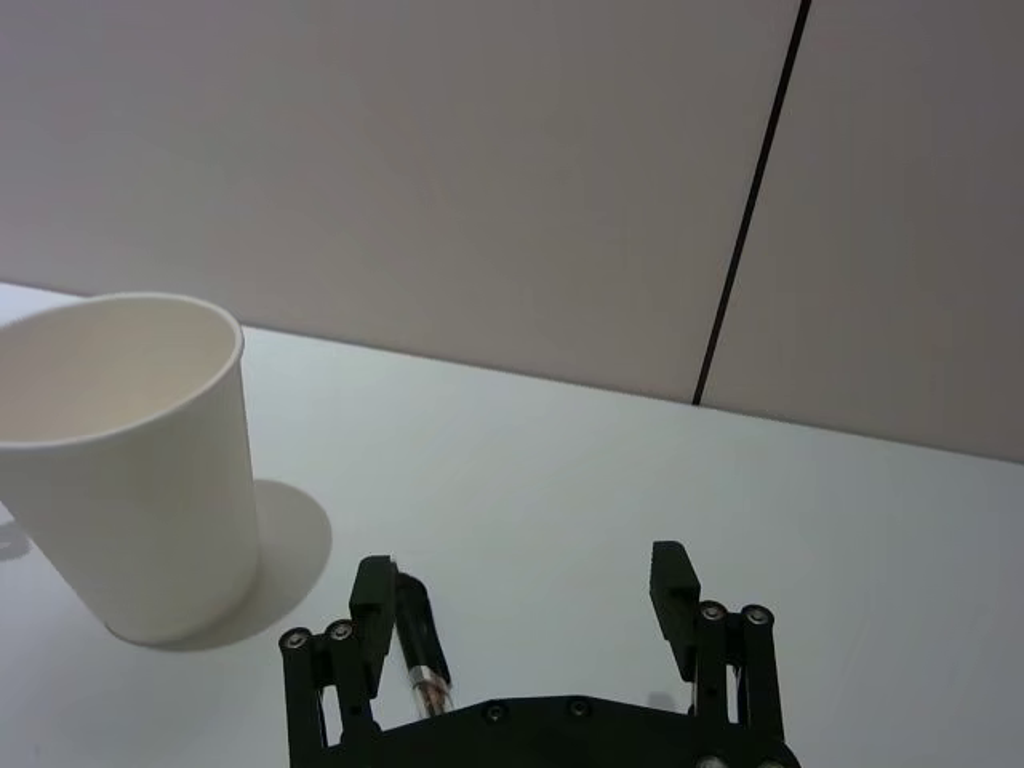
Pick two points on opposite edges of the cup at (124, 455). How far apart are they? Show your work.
True size ≈ 13.6 cm
Opposite edges: (113, 294), (138, 642)
Size in pixels = √((138 - 113)² + (642 - 294)²) = 349 px
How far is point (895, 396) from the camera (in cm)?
35.5
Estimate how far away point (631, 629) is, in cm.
27.2
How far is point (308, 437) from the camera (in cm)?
35.5
